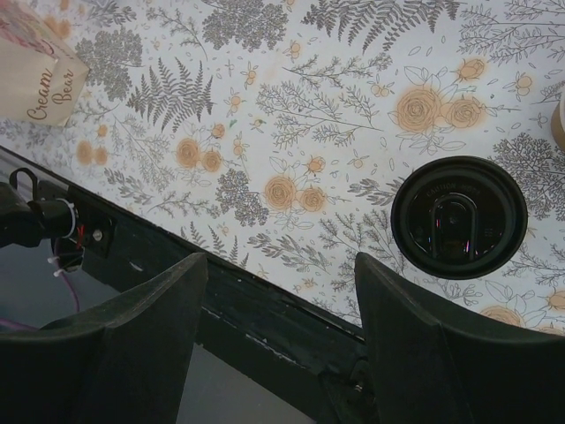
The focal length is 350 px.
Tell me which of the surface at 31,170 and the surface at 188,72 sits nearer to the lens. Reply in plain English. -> The nearer one is the surface at 188,72.
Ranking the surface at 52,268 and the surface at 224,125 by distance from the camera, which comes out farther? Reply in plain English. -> It would be the surface at 52,268.
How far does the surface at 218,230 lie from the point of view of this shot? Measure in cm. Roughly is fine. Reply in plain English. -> The camera is 45 cm from the surface at 218,230.
